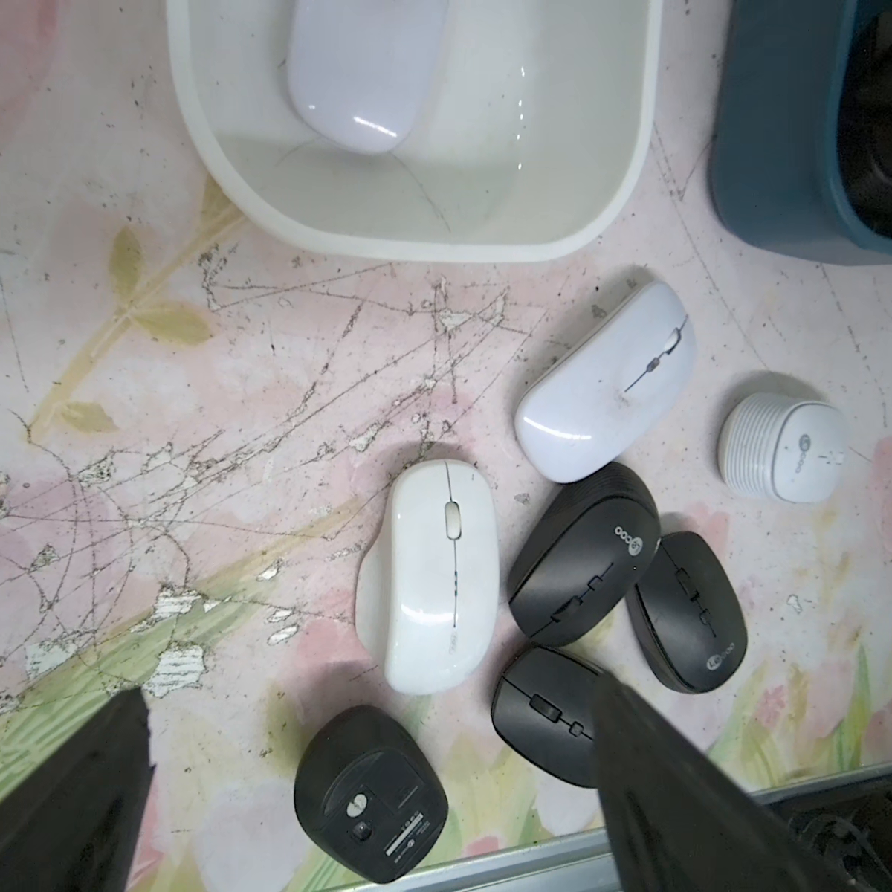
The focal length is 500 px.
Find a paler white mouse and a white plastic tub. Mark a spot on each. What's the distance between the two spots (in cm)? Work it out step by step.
Paler white mouse: pixel (361, 63), depth: about 18.9 cm
White plastic tub: pixel (514, 169), depth: about 23.3 cm
Gap in the image plane: about 7.2 cm
Depth gap = 23.3 - 18.9 = 4.4 cm
Straight-line distance = sqrt(gap in the image plane^2 + depth gap^2) = sqrt(7.2^2 + 4.4^2) = 8.4 cm
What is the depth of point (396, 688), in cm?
24.0
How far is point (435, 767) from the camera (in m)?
0.28
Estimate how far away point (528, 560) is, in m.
0.26
